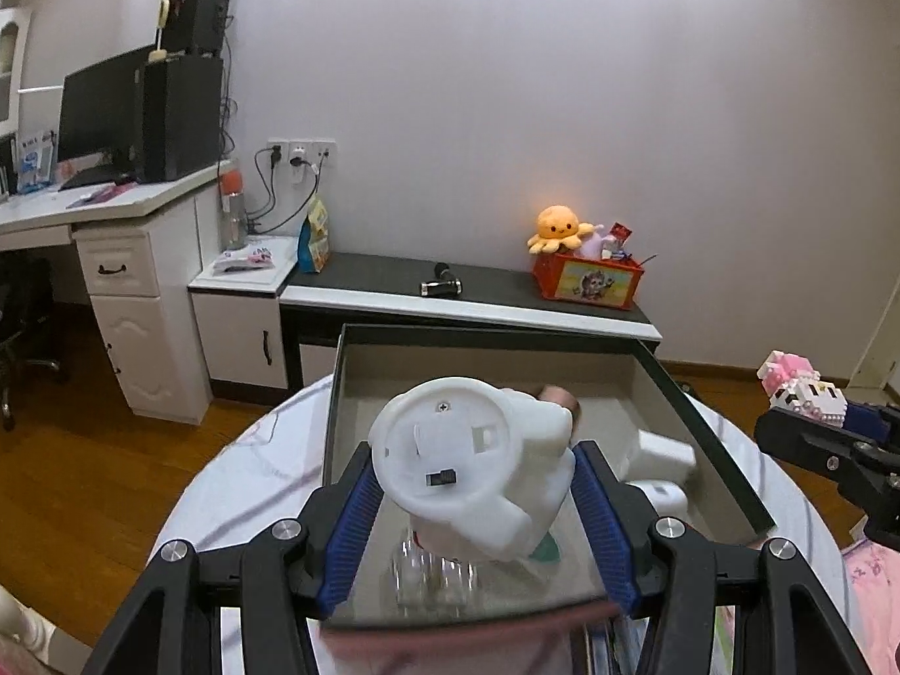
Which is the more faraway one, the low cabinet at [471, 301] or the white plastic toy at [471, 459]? The low cabinet is more distant.
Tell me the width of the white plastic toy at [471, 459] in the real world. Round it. About 5 cm.
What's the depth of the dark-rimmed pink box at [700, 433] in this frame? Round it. It's roughly 29 cm from the lens.
